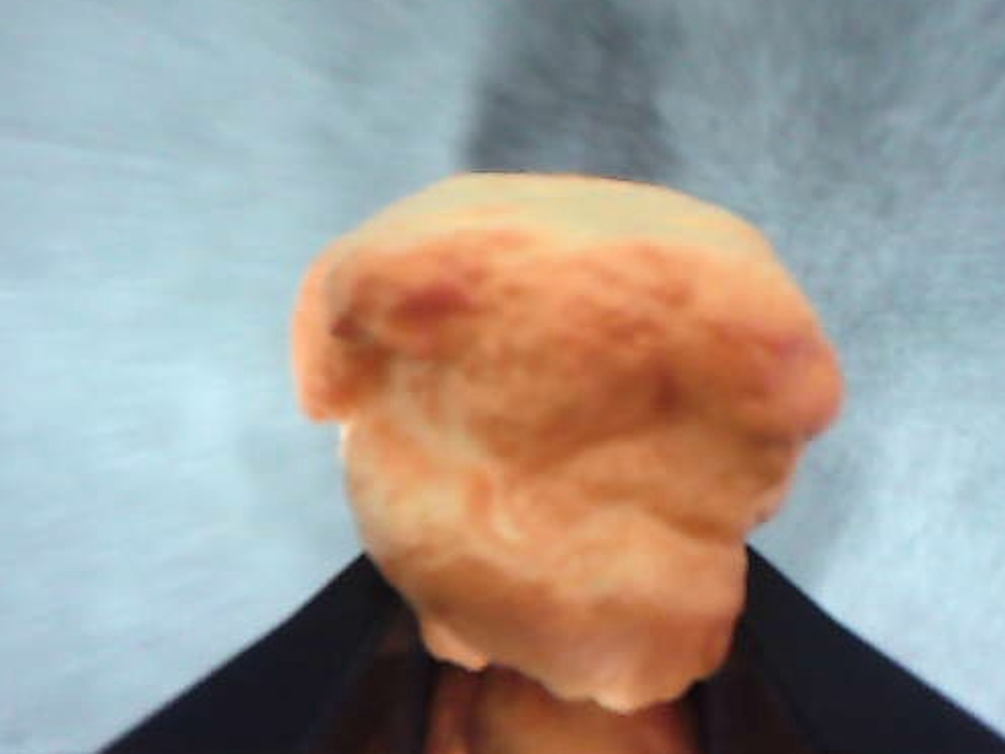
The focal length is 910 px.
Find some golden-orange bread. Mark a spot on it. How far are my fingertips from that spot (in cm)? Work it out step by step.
Where the fingertips would meet: at (559, 511), depth ≈ 12.3 cm
Golden-orange bread: at (579, 377), depth ≈ 7.2 cm
Forward = object depth − fingertip depth = 7.2 − 12.3 = -5.1 cm
Right of the fingertips ≈ 0.1 cm
Down from the fingertips ≈ -2.3 cm
Distance = √(forward² + right² + down²) = √((-5.1)² + 0.1² + (-2.3)²) = 5.6 cm
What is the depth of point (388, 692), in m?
0.086
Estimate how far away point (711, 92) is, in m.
0.119
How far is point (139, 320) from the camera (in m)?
0.145
